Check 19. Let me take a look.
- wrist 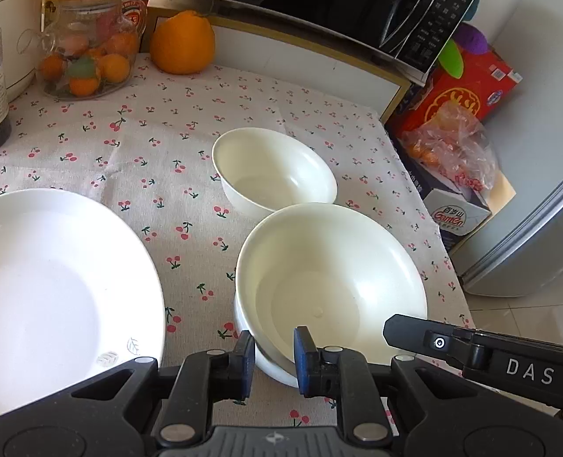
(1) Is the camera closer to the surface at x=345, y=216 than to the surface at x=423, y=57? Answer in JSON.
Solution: {"result": true}
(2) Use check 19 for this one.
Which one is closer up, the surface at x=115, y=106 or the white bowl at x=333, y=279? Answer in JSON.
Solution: {"result": "white bowl at x=333, y=279"}
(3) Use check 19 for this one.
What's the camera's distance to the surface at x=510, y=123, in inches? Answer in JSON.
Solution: {"result_in": 27.5}
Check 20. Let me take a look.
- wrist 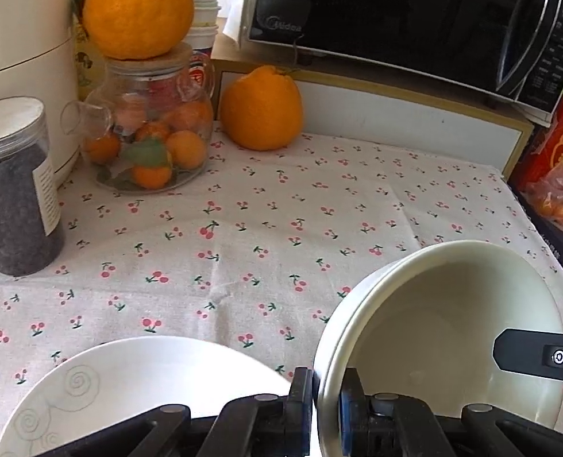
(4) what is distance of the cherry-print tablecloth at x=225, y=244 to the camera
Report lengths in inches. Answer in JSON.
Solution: {"result_in": 13.9}
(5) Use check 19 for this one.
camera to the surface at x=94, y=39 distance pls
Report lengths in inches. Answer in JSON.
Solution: {"result_in": 11.2}
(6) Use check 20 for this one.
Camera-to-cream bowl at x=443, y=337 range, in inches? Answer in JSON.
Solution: {"result_in": 6.8}
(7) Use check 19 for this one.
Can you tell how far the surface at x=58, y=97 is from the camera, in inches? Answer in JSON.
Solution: {"result_in": 11.9}
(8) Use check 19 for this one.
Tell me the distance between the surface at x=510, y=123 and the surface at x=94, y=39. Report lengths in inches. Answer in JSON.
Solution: {"result_in": 36.6}
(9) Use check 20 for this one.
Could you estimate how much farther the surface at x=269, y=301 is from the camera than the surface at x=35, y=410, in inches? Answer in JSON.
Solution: {"result_in": 5.5}
